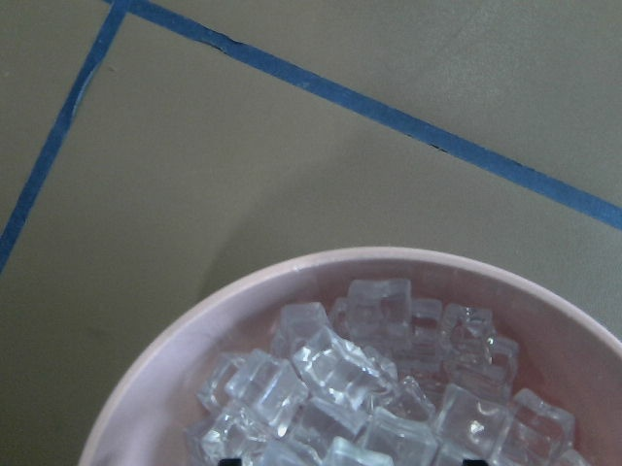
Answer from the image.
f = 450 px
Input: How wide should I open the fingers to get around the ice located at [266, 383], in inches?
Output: 1.1
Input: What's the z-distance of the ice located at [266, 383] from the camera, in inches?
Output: 6.9
